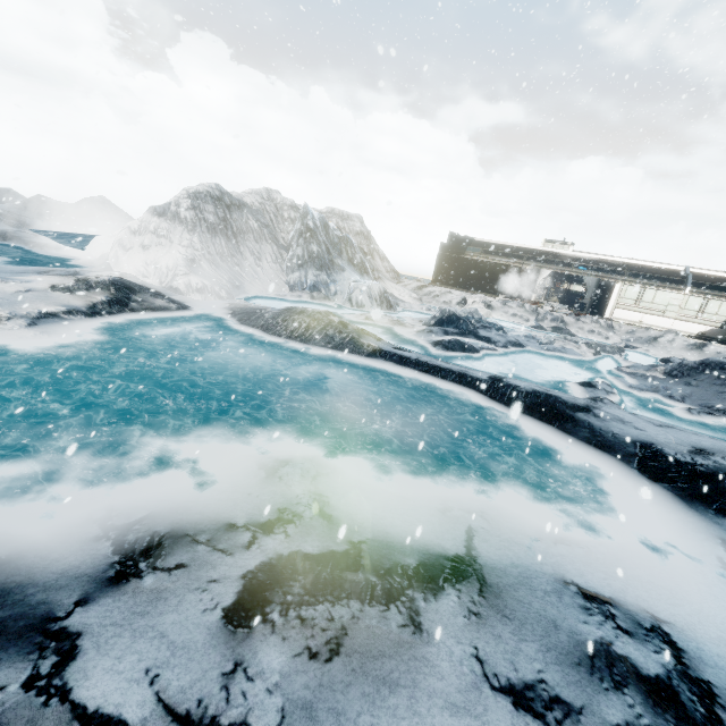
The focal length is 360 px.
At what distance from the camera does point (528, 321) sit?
24906mm

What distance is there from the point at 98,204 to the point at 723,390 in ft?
180

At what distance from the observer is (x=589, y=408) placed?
30.0 ft

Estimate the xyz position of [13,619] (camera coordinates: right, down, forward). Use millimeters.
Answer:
(-2693, 1977, 2793)

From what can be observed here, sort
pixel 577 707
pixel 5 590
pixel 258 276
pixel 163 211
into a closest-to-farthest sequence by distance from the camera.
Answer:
1. pixel 577 707
2. pixel 5 590
3. pixel 163 211
4. pixel 258 276

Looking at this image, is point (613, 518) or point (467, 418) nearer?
point (613, 518)

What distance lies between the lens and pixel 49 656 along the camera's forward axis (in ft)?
8.42

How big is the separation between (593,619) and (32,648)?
482 cm

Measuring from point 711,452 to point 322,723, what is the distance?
9.15m

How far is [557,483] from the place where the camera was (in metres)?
6.61

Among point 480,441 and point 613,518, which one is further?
point 480,441

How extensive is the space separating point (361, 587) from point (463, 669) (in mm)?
1022

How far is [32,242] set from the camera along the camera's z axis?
21.9 metres

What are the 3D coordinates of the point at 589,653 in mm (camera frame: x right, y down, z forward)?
(1999, 2571, 3207)

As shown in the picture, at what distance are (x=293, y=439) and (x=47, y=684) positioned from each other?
415 cm

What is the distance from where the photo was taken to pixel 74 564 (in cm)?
344

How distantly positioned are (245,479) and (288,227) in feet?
77.4

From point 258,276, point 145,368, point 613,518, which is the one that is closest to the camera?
point 613,518

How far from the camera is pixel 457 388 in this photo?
33.1 feet

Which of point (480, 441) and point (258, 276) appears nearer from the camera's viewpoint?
point (480, 441)

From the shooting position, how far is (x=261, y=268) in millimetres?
21172

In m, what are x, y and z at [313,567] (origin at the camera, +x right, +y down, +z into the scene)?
(-0.49, 2.02, 3.59)

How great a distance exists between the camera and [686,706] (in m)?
2.90
